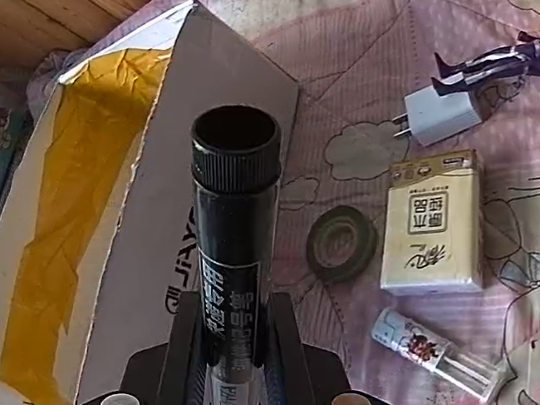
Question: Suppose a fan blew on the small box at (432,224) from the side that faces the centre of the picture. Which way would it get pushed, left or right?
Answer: right

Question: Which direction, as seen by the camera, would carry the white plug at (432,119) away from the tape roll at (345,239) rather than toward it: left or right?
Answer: right

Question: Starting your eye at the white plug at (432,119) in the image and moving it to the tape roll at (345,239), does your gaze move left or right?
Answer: left

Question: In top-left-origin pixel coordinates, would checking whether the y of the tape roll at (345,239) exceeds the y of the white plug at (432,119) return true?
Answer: yes

